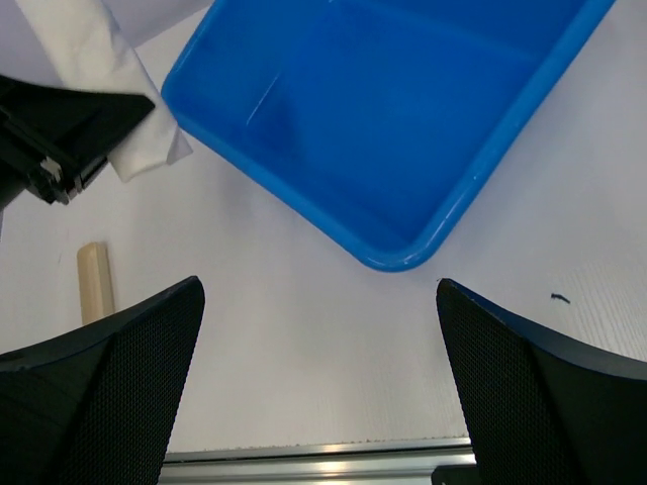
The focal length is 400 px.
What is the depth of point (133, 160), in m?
0.291
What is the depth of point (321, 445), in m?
0.428
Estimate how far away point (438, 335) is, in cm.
40.2
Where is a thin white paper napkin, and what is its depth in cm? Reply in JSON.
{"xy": [88, 51], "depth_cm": 28.4}
